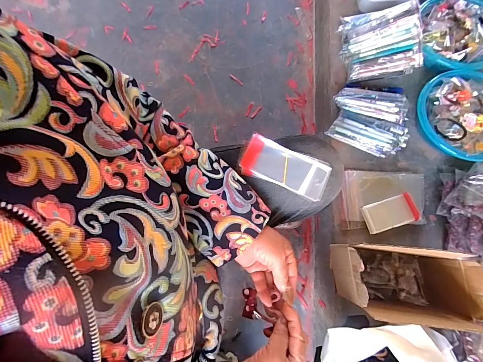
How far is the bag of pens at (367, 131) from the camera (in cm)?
66.3
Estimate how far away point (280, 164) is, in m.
0.383
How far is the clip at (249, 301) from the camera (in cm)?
38.7
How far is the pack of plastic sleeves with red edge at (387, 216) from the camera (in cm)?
63.0
